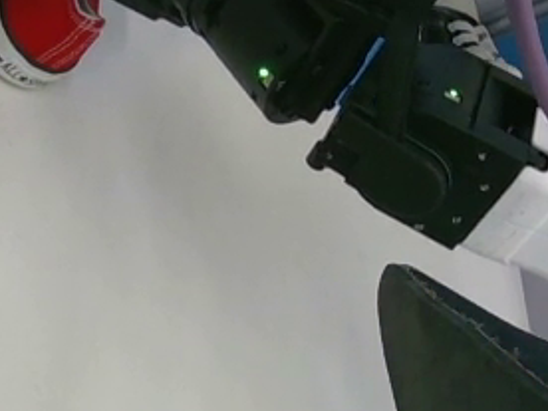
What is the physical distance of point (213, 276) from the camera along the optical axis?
52.3 centimetres

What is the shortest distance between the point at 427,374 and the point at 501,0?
104.2cm

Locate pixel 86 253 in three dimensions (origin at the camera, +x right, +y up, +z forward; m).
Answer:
(-0.108, -0.028, 0.438)

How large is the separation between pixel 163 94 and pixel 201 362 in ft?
0.601

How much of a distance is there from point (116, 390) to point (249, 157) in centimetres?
22.4

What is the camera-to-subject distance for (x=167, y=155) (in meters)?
0.517

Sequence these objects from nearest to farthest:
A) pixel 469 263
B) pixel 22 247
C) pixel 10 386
pixel 10 386 < pixel 22 247 < pixel 469 263

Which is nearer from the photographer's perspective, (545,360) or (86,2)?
(545,360)

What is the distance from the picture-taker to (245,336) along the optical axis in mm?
534

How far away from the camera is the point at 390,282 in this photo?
5.85 inches

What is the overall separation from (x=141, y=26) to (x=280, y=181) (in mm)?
167

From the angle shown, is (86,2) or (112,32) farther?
(112,32)

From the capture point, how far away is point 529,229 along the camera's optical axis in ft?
1.135

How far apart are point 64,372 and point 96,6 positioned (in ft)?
0.642

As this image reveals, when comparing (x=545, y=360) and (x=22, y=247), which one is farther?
(x=22, y=247)

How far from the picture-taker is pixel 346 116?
0.331 m

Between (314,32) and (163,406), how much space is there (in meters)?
0.243

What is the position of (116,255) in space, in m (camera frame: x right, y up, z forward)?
(-0.095, -0.030, 0.457)

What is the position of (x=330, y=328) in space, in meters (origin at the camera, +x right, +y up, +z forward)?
(0.042, -0.095, 0.617)

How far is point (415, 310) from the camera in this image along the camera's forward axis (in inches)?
5.20

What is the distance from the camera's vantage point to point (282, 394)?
0.550m

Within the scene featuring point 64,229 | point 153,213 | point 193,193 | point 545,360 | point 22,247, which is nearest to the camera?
point 545,360

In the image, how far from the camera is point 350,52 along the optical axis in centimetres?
33.3
